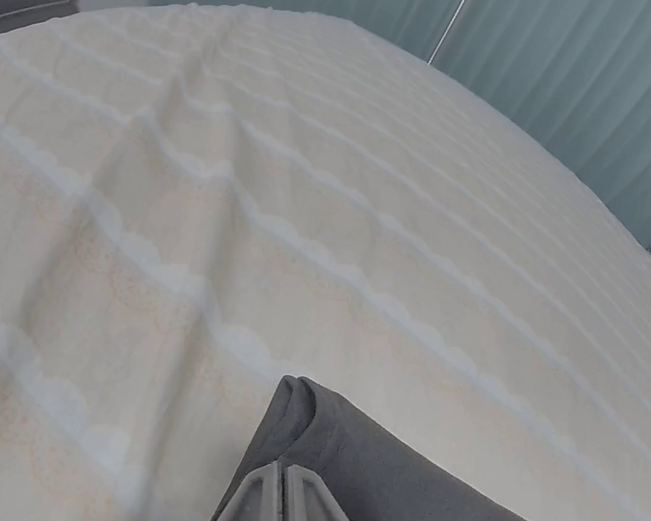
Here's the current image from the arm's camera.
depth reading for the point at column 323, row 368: 0.150 meters
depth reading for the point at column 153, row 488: 0.087 meters
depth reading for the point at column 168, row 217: 0.169 meters
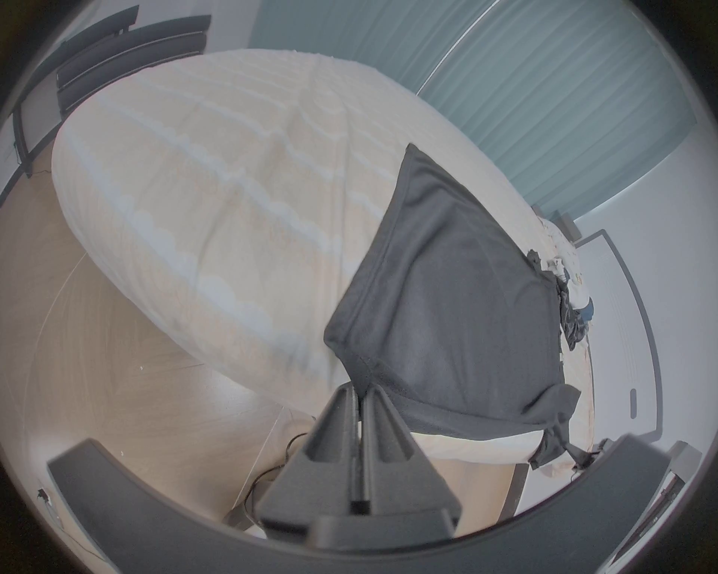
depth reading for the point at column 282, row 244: 0.131 meters
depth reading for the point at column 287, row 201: 0.145 meters
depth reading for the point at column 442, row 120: 0.734 meters
